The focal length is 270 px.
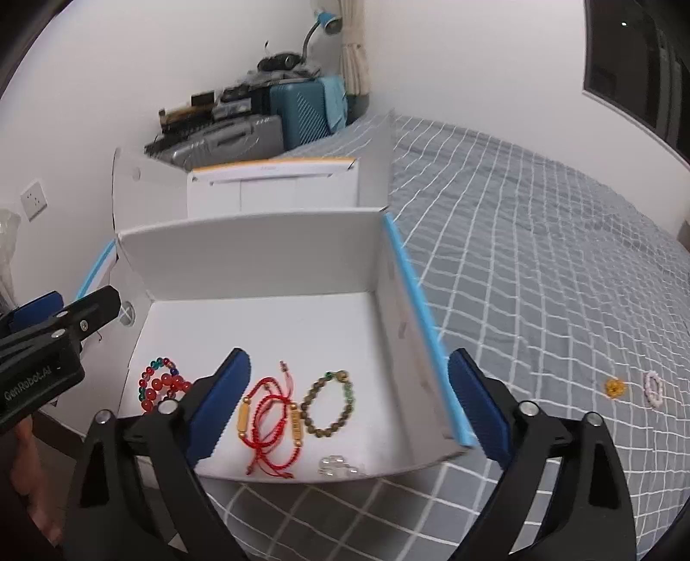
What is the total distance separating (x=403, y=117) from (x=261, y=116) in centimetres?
62.0

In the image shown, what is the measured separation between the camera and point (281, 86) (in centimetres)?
73.7

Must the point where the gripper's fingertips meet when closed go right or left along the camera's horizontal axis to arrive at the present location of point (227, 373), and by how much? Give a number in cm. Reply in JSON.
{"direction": "left", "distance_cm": 4.7}

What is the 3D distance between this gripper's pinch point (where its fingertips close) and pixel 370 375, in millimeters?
145

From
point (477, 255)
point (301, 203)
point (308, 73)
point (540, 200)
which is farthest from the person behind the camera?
point (308, 73)

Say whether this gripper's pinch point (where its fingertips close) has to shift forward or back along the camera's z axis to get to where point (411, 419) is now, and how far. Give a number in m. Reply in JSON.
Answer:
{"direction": "forward", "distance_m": 0.070}

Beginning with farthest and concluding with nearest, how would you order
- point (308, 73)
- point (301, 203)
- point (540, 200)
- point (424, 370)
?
point (308, 73), point (540, 200), point (301, 203), point (424, 370)

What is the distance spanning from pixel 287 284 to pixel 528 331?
0.322m

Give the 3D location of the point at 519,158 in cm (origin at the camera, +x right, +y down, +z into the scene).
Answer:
(64.0, -47.0, 79.0)

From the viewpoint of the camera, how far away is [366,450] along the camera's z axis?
0.204 m

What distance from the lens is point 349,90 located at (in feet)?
3.065

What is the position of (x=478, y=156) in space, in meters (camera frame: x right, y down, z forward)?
(0.443, -0.438, 0.786)

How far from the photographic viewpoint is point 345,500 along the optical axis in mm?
166

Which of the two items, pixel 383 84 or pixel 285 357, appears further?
pixel 383 84

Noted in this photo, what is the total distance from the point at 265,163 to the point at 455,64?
0.946 m

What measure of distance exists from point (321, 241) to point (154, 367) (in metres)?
0.249

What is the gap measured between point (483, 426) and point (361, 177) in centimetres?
44.7

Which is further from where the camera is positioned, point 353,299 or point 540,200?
point 540,200

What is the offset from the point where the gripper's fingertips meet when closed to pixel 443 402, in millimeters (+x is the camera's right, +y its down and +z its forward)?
(52, 33, 7)

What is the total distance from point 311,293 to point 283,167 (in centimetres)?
26.7

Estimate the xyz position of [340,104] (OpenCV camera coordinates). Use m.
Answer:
(-0.051, -0.751, 0.951)

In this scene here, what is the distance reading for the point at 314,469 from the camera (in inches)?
7.44

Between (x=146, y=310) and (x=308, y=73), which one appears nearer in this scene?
(x=146, y=310)

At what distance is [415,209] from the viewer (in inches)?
20.92

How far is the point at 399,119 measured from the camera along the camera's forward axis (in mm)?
992

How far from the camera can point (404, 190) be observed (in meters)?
0.605

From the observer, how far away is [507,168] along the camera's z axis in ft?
2.442
